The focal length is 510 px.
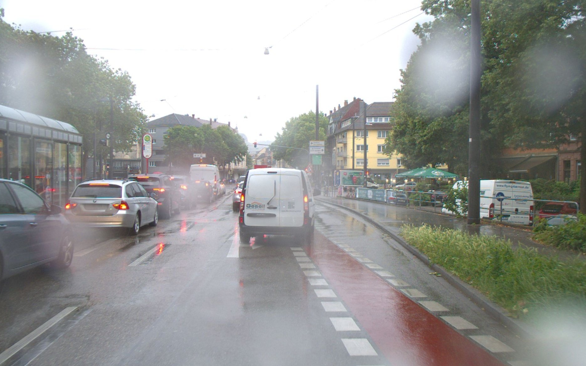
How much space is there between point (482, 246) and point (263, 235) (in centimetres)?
488

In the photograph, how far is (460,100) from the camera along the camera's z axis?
3510 cm

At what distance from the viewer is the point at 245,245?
11.8 metres

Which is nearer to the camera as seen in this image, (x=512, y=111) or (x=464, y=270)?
(x=464, y=270)

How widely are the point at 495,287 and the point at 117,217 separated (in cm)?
941

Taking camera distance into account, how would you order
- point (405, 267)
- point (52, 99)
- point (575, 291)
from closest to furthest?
point (575, 291) < point (405, 267) < point (52, 99)

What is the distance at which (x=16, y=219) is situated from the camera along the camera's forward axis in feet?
22.0

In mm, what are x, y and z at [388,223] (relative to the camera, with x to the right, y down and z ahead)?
(3255, 1323, 17275)

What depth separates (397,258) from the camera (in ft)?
33.8

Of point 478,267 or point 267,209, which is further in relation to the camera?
point 267,209

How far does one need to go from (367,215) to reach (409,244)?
9.45 metres

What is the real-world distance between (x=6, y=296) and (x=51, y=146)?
10.1m

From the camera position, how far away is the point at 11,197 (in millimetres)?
5787

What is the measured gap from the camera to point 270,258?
11446 mm

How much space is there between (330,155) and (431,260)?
48687 millimetres

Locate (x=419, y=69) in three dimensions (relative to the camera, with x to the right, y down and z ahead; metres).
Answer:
(9.19, -7.85, 36.82)

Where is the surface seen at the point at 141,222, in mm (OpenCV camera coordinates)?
(-4134, 1035, 13888)

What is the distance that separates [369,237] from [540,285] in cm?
847

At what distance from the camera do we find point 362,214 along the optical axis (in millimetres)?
23043

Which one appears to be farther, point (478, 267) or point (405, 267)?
point (405, 267)

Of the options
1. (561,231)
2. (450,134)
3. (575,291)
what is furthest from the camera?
(450,134)

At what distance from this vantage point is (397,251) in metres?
11.4

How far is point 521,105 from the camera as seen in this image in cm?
2549
